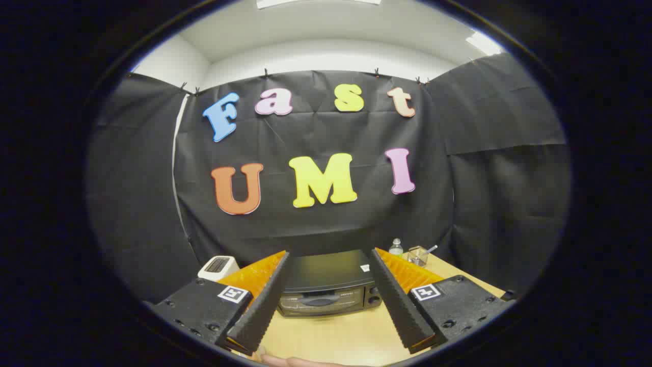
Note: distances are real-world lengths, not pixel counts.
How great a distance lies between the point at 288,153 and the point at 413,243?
0.997 meters

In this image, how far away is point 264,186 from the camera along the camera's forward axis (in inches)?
32.77

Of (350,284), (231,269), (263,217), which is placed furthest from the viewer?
(263,217)

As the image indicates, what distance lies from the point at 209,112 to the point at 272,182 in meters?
0.723

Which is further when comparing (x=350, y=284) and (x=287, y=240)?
(x=287, y=240)

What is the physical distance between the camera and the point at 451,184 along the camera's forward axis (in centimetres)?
96.7

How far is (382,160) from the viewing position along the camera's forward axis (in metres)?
0.922

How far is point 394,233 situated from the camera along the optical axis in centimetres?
91.8

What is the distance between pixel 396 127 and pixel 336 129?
0.390 metres

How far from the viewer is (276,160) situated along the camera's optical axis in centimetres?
85.4

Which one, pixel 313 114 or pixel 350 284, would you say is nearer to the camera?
pixel 350 284

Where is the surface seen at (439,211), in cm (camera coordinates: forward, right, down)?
(95.6, 74.8, 16.9)

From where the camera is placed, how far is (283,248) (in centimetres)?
82.2

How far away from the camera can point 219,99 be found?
77.1 cm

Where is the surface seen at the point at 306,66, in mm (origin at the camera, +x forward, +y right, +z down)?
(858, -167, -1010)

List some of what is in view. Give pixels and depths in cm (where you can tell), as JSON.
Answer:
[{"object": "small bottle", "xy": [396, 247], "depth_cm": 62.6}, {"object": "white slot toaster", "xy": [218, 266], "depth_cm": 48.4}, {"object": "utensil", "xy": [418, 255], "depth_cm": 67.8}, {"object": "wooden table", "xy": [336, 336]}, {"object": "black toaster oven", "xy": [326, 285], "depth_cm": 39.0}]

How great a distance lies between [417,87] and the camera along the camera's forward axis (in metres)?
0.961

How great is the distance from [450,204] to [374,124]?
0.832 m
